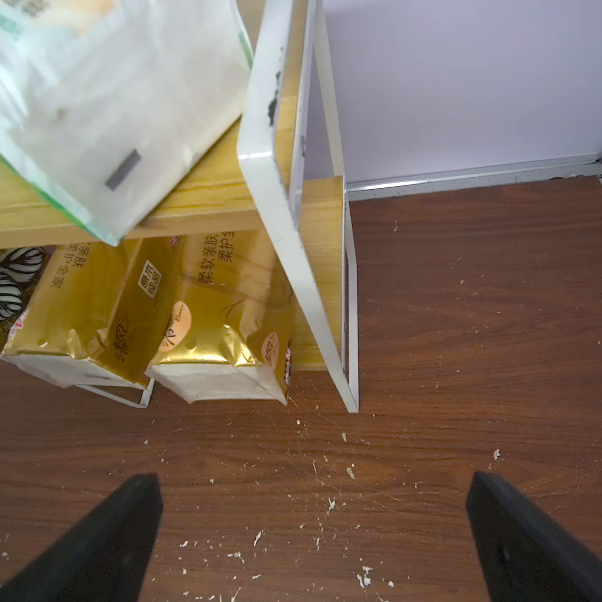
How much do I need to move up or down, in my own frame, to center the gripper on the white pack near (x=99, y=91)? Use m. up: 0.095 metres
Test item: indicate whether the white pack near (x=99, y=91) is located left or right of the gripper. left
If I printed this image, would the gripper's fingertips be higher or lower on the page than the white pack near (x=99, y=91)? lower
